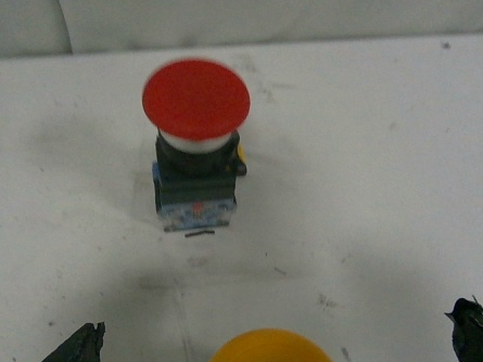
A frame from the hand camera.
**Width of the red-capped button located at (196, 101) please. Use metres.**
About 0.038 metres across.

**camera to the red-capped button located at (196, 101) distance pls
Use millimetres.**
Depth: 154 millimetres.

